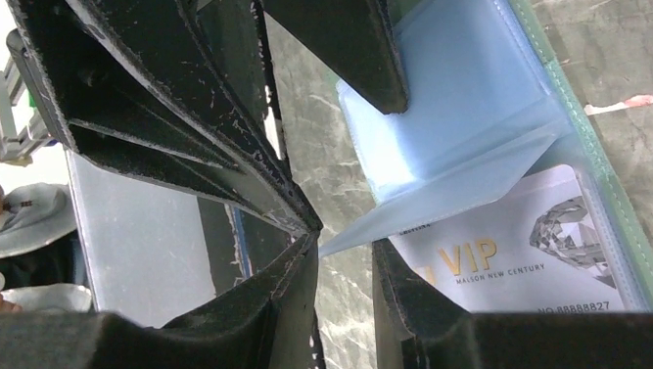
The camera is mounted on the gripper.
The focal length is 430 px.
From this vantage point, how far off is pixel (325,126)?
(A) 13.7 centimetres (B) 23.5 centimetres (C) 8.0 centimetres

(B) 23.5 centimetres

Need depth of pixel (612,174) from the camera.
(A) 31.0 centimetres (B) 20.4 centimetres (C) 13.4 centimetres (D) 47.2 centimetres

(C) 13.4 centimetres

how far away is pixel (494,303) from the camera in this shot
(A) 16.8 centimetres (B) 23.6 centimetres

(A) 16.8 centimetres

Are the camera and pixel (421,148) separated by more than 10 centimetres?
(A) No (B) Yes

(B) Yes

How far does the camera sit from pixel (110,275)?
(A) 59.2 centimetres (B) 126.1 centimetres

(A) 59.2 centimetres

In this image, is pixel (526,133) over 10 centimetres away from the camera?
(A) Yes (B) No

(A) Yes

I want to know how far pixel (575,78) is from the camera.
(A) 49.6 centimetres (B) 21.3 centimetres (C) 32.5 centimetres (D) 13.9 centimetres

(D) 13.9 centimetres

